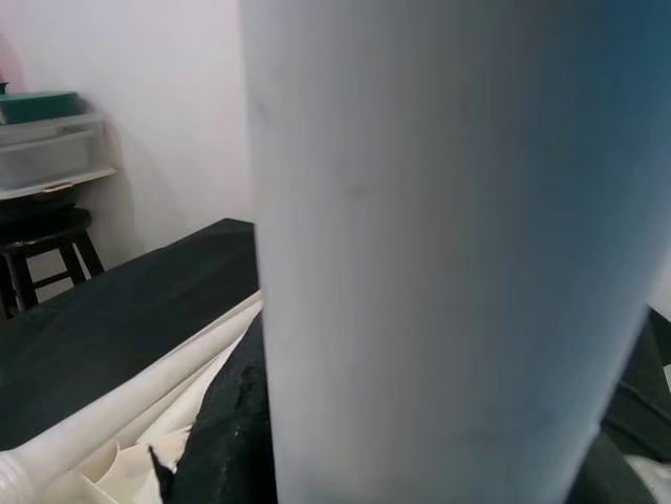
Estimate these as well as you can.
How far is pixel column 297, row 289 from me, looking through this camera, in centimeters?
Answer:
~6.0 centimeters
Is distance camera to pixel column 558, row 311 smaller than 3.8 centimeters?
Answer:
no
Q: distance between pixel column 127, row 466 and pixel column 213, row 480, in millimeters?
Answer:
~336 millimeters
